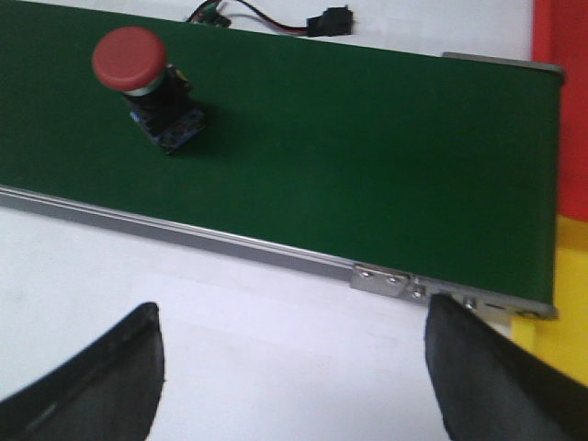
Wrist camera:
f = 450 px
the red button breadth (centimetres) = 3.6
the red button depth (centimetres) = 22.3
